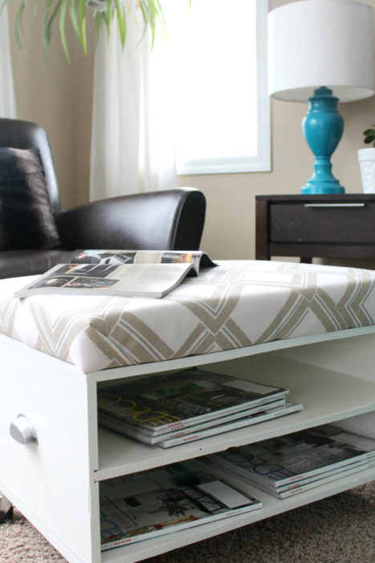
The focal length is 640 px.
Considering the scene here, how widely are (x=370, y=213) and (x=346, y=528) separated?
3.90 feet

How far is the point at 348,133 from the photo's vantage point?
2.51 m

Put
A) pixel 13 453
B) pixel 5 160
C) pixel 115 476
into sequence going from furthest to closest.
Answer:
pixel 5 160 → pixel 13 453 → pixel 115 476

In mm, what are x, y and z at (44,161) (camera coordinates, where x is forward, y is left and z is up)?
(2122, 479, 403)

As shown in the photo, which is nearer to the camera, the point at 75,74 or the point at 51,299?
the point at 51,299

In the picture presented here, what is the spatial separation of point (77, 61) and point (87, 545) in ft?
9.27

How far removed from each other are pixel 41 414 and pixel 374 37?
189 cm

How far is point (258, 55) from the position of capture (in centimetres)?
272

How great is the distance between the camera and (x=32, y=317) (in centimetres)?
85

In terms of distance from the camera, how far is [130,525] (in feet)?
2.80

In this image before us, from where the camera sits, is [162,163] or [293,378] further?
[162,163]

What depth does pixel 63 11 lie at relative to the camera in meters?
2.30

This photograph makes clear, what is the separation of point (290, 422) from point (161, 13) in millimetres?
2099

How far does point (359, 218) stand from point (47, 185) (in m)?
1.01

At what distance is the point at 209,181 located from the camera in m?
2.87

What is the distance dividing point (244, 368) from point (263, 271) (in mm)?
207

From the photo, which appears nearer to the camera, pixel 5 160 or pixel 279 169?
pixel 5 160

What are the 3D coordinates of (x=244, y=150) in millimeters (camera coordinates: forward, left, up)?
(2820, -250, 576)

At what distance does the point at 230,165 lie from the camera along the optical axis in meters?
2.80

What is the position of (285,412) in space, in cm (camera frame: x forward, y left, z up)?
(96, -14, -19)

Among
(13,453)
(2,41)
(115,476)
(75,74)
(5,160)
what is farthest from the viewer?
(75,74)

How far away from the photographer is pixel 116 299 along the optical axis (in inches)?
33.0

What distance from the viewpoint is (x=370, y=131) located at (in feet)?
7.45
